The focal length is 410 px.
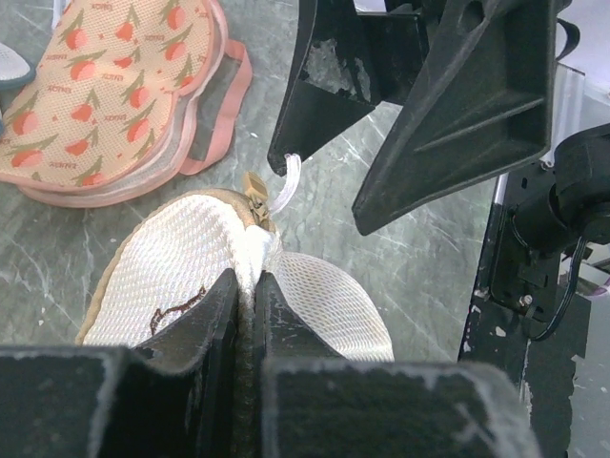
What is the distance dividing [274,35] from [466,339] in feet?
1.380

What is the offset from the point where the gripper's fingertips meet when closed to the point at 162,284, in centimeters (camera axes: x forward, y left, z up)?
(3.5, 4.6, -0.7)

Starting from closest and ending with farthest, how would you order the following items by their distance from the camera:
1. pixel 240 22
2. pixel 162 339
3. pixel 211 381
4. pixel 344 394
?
1. pixel 344 394
2. pixel 211 381
3. pixel 162 339
4. pixel 240 22

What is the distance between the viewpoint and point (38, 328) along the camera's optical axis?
13.05 inches

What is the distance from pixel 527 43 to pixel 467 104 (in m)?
0.026

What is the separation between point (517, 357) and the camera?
420 millimetres

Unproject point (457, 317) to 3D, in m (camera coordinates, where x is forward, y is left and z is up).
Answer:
(0.425, -0.151, -0.088)

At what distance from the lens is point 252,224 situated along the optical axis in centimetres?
13.9

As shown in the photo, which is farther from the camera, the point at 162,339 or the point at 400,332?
the point at 400,332

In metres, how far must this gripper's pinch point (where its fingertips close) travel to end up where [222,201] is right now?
0.033

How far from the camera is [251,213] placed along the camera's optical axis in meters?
0.145

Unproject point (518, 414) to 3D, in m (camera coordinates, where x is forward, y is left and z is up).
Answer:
(0.034, -0.017, -0.015)

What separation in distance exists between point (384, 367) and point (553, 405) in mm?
462

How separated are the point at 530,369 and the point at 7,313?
48.5cm

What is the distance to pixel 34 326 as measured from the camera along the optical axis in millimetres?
331

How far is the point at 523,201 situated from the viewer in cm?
46.7

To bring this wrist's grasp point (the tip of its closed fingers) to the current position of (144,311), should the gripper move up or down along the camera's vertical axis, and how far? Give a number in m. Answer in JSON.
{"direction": "down", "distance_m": 0.020}

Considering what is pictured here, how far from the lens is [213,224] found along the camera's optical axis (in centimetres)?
16.4

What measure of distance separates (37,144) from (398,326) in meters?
0.385

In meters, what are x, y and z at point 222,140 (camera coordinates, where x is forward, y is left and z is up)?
(0.434, 0.088, 0.094)

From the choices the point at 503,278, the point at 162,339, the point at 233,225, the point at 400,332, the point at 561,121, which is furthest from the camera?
the point at 561,121

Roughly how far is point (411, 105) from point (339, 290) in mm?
139

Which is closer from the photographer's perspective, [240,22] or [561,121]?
[240,22]

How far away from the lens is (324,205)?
442 millimetres

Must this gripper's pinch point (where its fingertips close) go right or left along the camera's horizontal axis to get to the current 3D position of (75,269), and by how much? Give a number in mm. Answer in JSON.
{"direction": "left", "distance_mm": 190}

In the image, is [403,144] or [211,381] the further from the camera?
[403,144]

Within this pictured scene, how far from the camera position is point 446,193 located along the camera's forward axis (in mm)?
169
